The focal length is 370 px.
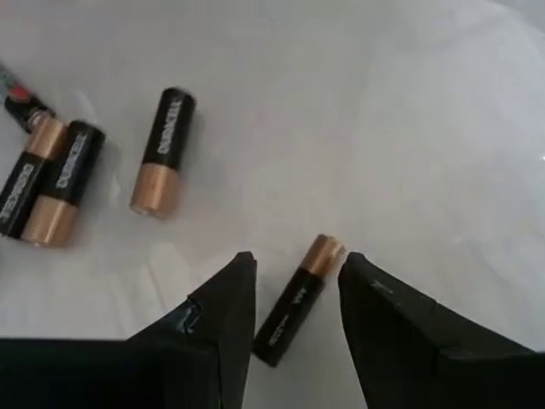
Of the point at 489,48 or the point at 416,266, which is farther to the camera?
the point at 489,48

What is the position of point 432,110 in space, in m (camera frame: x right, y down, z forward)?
(0.059, -0.035, 0.139)

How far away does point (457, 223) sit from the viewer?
12.5cm

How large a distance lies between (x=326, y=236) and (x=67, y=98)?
126 millimetres

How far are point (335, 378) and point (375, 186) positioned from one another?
0.06 metres

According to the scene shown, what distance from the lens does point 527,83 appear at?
0.14 meters

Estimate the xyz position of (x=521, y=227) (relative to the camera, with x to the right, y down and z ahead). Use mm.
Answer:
(80, 8, 123)

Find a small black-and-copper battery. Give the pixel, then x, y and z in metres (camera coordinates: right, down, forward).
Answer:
[285,316], at (0.004, 0.035, 0.114)

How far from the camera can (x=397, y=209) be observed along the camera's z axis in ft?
0.42

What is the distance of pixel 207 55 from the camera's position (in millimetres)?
157

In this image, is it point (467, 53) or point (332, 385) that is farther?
point (467, 53)

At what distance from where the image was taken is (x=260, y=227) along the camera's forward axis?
129 mm

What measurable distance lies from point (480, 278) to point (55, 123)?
0.16 metres

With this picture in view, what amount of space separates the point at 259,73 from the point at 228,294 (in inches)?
4.13

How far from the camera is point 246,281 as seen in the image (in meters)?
0.09

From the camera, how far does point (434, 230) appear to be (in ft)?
0.41

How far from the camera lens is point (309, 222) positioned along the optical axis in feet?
0.42
